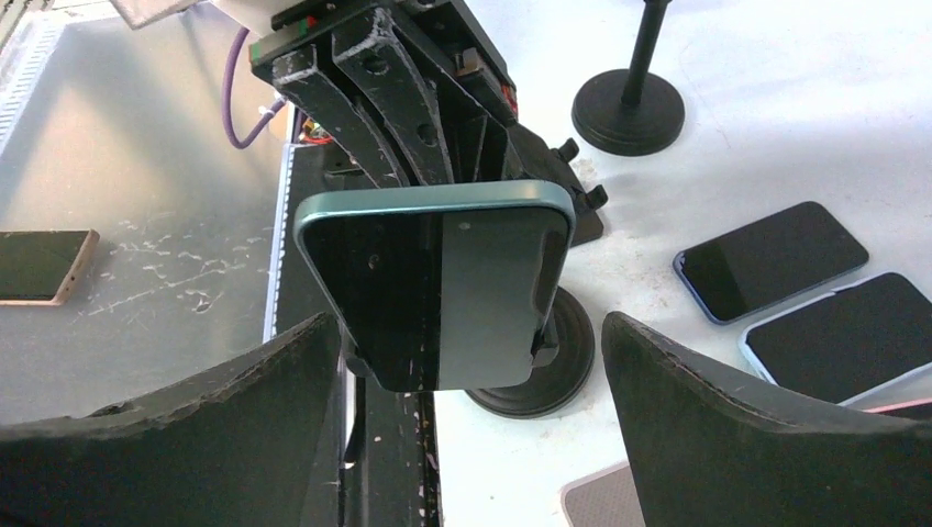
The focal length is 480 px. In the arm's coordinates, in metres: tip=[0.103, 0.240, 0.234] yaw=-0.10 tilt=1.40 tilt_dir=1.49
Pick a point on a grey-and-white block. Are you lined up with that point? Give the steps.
Grey-and-white block: pixel (599, 500)
Spot straight below the gripper: (480, 369)
Error right in the image ~ 0.053 m
Error up in the image ~ -0.045 m
Image right, in the arm's axes = (cos(yaw), sin(yaw)) = (cos(-0.10), sin(-0.10)) = (0.995, -0.100)
Image up, in the arm's axes = (-sin(yaw), cos(yaw)) = (0.100, 0.995)
Move = error right * image right + error up * image up = 0.053 * (0.995, -0.100) + (-0.045) * (0.100, 0.995) = (0.048, -0.050) m
New position = tip + move = (0.103, 0.240) + (0.048, -0.050) = (0.151, 0.190) m
Distance to move = sqrt(0.048**2 + (-0.050)**2) = 0.069 m
Lined up (within 0.02 m)? 0.069 >= 0.02, so no
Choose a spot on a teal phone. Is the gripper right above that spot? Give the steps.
Teal phone: pixel (440, 286)
Spot straight below the gripper: (480, 369)
Error right in the image ~ -0.007 m
Error up in the image ~ 0.005 m
Image right, in the arm's axes = (cos(yaw), sin(yaw)) = (cos(-0.10), sin(-0.10)) = (0.995, -0.100)
Image up, in the arm's axes = (-sin(yaw), cos(yaw)) = (0.100, 0.995)
Move = error right * image right + error up * image up = -0.007 * (0.995, -0.100) + 0.005 * (0.100, 0.995) = (-0.006, 0.006) m
New position = tip + move = (0.103, 0.240) + (-0.006, 0.006) = (0.097, 0.246) m
Distance to move = sqrt((-0.006)**2 + 0.006**2) = 0.008 m
Lined up (within 0.02 m)? 0.008 < 0.02, so yes
